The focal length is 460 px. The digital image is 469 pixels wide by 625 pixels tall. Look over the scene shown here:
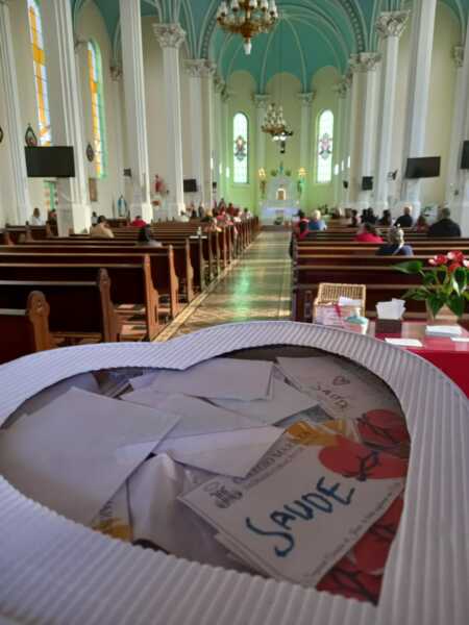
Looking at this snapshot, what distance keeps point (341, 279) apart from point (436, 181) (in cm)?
1609

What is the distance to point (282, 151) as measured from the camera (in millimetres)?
22047

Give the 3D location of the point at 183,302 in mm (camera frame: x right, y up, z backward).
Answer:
(-751, 147, -6867)

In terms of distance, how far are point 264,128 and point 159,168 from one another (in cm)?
483

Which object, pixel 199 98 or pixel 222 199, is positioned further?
pixel 222 199

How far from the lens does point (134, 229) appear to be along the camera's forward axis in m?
10.0

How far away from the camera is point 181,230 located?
10.1 metres

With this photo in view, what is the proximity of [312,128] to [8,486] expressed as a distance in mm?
28256

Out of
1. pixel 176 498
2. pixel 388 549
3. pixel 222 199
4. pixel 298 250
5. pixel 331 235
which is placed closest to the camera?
pixel 388 549

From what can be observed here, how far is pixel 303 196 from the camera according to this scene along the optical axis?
27.0 metres

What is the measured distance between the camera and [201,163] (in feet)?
60.0

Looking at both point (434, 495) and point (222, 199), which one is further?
point (222, 199)

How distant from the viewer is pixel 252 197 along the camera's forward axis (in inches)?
1074

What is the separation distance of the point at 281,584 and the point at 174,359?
662 mm

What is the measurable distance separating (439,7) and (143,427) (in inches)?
852

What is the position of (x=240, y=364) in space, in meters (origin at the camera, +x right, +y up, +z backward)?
(0.01, -0.12, -1.06)

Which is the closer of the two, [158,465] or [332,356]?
[158,465]

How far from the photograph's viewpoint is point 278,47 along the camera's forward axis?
25203 mm

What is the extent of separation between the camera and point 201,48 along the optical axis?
1770cm

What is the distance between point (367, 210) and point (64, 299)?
10729 mm

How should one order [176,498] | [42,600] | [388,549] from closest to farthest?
[42,600], [388,549], [176,498]

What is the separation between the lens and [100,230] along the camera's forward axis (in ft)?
26.5

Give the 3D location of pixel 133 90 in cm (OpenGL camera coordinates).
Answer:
(-251, 554, -1152)
